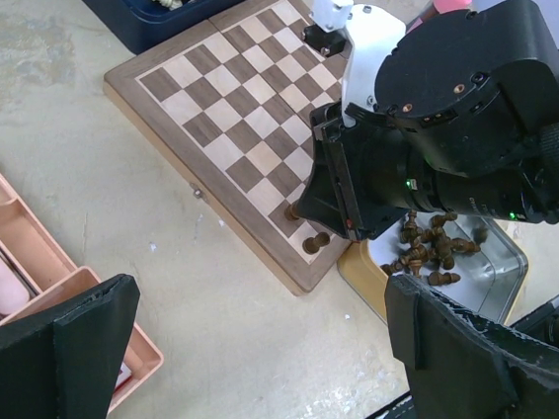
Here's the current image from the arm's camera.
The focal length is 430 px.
Along the gripper's pointing direction, how far is the fingertip plane from the board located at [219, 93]? A rough figure will do.

31 cm

Compared with the jaws, is the board on the left or the right?

left

how far away is the dark blue box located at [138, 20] from the camera in this shot
A rough figure will do.

41 cm

The gripper needs to line up with the dark blue box; what side-to-side move does that take? A rough figure will do.

14 cm left

